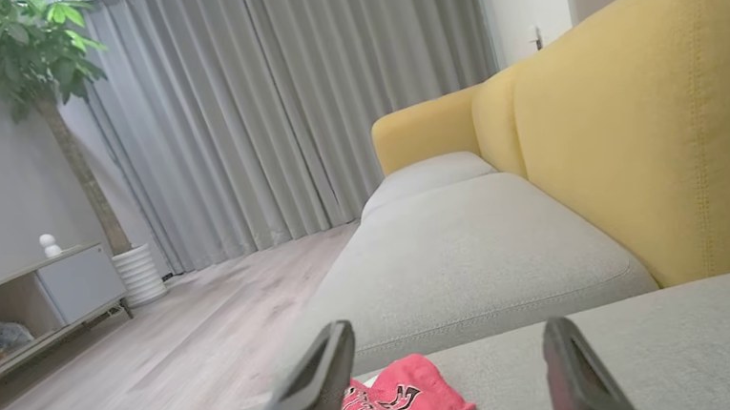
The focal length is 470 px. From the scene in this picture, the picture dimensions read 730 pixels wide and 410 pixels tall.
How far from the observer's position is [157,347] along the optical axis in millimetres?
2209

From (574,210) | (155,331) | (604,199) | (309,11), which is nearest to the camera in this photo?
(604,199)

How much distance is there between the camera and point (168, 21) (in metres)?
3.810

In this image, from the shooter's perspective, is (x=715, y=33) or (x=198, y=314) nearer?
(x=715, y=33)

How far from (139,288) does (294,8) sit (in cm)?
217.8

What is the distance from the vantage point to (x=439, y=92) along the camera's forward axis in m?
3.615

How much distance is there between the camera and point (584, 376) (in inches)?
3.22

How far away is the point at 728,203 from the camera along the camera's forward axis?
481 mm

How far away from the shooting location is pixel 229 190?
12.884 ft

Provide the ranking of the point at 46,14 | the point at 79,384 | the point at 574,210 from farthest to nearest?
1. the point at 46,14
2. the point at 79,384
3. the point at 574,210

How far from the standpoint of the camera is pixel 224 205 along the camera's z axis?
12.954 feet

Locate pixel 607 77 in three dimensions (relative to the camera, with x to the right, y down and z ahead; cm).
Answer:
(35.0, -18.7, 67.7)

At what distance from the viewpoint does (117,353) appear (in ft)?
7.708

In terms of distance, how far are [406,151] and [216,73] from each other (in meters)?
1.708

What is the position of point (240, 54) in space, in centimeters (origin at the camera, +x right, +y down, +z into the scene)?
(-85.2, -103.8, 376.7)

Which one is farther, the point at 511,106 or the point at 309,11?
the point at 309,11

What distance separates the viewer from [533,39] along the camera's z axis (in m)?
2.261

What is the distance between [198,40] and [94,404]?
2.754m

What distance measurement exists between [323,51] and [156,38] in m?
1.177

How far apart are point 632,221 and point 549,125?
0.502 m

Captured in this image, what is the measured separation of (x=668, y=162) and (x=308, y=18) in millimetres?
3446

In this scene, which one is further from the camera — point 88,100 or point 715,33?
point 88,100

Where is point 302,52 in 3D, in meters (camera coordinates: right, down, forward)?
(-0.422, -1.056, 3.710)
